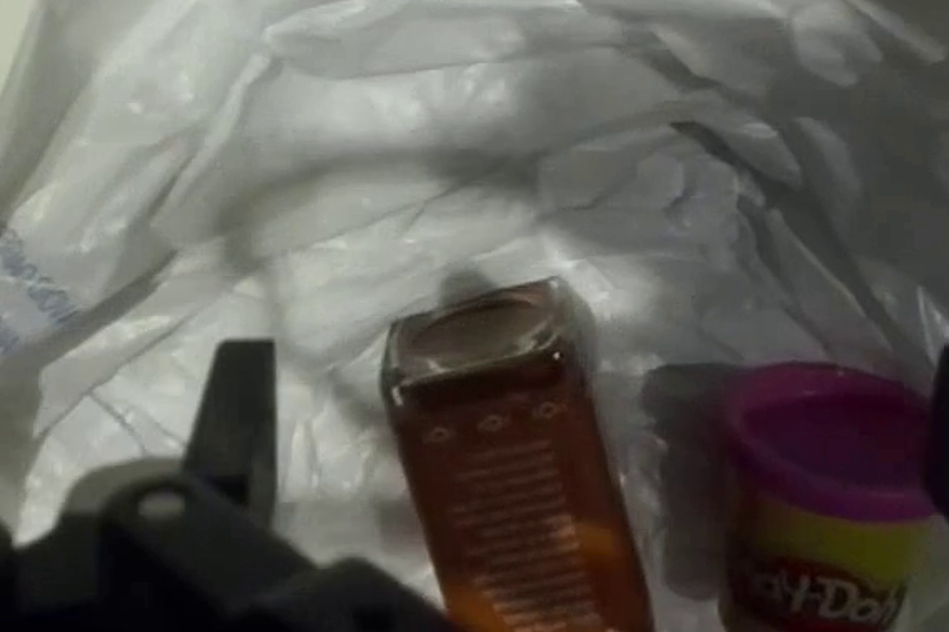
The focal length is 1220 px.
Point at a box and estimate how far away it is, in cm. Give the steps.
Pixel: (518, 484)
Endpoints: (415, 504), (607, 456)
Span in pixels = √((607 − 415)² + (504 − 456)²) = 198 px
True span ≈ 4.2 cm
Distance = focal length × true span / span in pixels = 1220 × 4.2 / 198 = 25.9 cm
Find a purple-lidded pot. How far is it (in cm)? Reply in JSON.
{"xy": [823, 516], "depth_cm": 24.9}
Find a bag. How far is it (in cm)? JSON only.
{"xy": [473, 29], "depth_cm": 25.4}
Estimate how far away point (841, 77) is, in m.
0.252
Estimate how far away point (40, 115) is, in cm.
24.7
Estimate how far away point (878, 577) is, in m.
0.252
